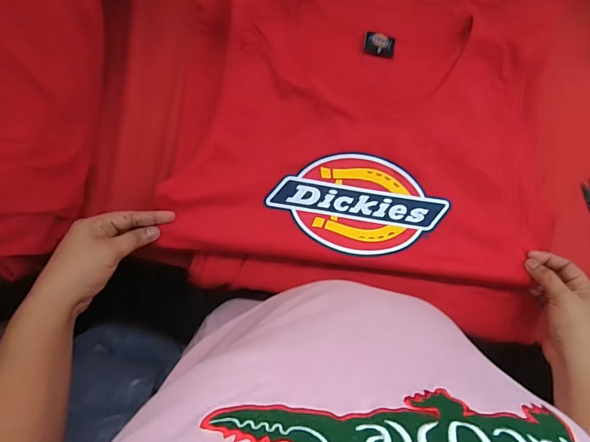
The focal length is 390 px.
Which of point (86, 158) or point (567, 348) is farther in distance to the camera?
point (86, 158)

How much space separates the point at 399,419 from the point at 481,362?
128 millimetres

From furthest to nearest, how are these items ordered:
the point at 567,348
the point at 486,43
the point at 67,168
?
the point at 67,168 > the point at 486,43 > the point at 567,348

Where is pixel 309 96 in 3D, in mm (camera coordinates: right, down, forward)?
(23, -167, 517)

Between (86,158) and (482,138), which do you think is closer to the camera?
(482,138)

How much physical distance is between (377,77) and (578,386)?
0.429 meters

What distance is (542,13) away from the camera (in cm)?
47.8

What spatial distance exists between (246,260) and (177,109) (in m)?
0.237

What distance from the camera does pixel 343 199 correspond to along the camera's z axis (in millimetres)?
523

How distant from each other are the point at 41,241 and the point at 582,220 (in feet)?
2.322

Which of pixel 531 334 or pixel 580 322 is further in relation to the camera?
pixel 531 334

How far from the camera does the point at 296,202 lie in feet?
1.716

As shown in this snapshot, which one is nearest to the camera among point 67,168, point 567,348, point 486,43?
point 567,348

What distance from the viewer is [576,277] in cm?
45.0

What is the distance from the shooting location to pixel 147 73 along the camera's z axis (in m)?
0.575

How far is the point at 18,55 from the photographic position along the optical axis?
472 mm

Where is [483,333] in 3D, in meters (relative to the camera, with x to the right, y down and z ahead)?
(0.251, 0.148, 0.501)

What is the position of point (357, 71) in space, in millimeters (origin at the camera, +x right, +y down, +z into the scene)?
(85, -200, 505)

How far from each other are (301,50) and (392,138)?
0.165m

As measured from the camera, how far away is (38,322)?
0.403 meters

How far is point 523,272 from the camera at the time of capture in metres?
0.477

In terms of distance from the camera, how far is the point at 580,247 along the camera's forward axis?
0.505 m

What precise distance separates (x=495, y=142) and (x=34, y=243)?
1.938ft
